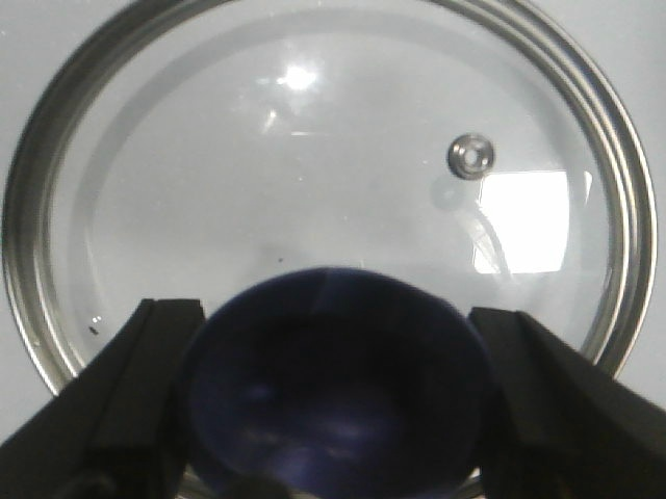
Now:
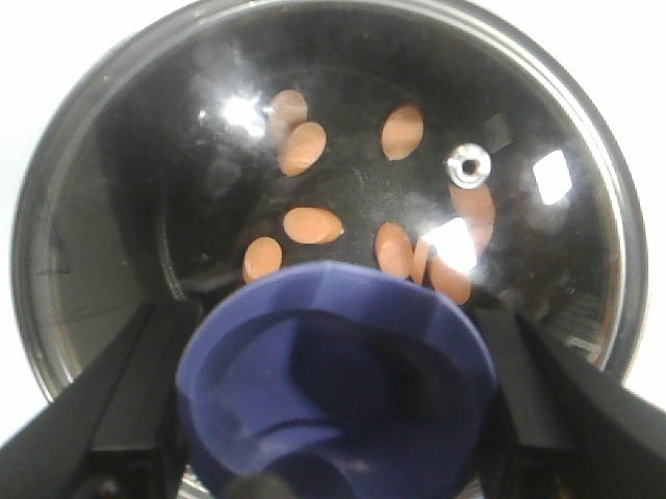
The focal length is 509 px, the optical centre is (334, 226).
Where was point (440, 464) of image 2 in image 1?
moved
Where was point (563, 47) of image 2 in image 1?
out of view
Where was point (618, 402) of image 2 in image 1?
on the gripper
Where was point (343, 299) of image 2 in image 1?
moved
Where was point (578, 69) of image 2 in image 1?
out of view
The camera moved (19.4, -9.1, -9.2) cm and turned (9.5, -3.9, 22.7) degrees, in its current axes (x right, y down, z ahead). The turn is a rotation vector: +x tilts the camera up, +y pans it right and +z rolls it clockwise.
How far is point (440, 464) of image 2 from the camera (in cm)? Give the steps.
In image 1: it moved, so can't triangulate
Depth ≈ 8.4 cm
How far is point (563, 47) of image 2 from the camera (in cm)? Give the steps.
In image 1: out of view, so can't triangulate
Depth ≈ 23.4 cm
